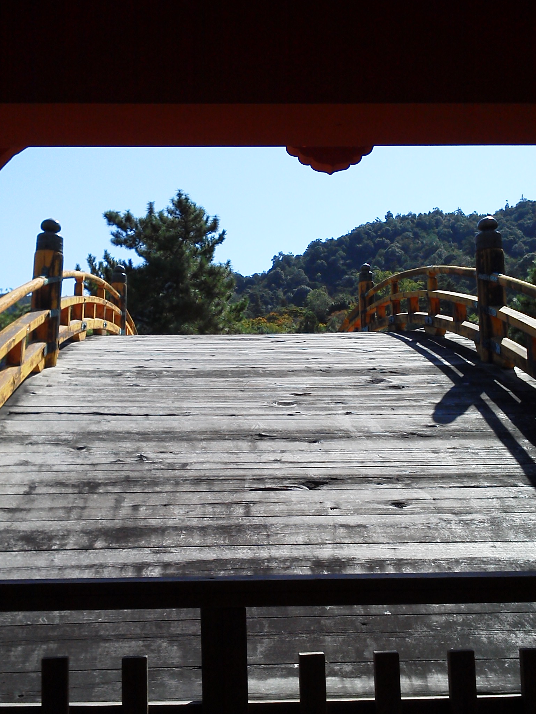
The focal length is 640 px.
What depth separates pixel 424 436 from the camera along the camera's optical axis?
370 centimetres

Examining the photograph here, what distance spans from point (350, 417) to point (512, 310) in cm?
175

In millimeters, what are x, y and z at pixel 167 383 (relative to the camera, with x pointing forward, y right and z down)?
(4800, -764, 201)

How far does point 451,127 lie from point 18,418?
2918 millimetres

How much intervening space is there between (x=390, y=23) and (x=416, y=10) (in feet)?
0.31

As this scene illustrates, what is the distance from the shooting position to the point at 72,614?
2193mm

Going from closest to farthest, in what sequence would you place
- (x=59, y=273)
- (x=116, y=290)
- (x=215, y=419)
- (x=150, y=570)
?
(x=150, y=570), (x=215, y=419), (x=59, y=273), (x=116, y=290)

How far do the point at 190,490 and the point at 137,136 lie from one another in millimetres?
1664

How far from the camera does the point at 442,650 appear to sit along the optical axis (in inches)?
80.2

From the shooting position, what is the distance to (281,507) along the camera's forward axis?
9.51 feet

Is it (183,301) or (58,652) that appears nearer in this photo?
(58,652)

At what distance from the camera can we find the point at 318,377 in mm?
4996

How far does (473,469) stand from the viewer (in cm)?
328

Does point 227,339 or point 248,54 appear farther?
point 227,339

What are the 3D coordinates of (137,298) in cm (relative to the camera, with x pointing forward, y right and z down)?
(2166, -444, -198)

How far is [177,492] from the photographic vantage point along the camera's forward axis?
9.92 feet

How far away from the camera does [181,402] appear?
14.1 feet

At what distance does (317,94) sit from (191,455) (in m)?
2.06

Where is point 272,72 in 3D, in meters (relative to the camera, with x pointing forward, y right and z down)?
(1.97, 0.01, -0.85)

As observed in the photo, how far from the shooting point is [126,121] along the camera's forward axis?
1.99 metres

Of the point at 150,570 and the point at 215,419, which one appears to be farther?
the point at 215,419

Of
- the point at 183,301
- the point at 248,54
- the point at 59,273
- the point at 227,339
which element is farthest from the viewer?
the point at 183,301

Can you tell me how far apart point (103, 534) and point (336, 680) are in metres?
1.20
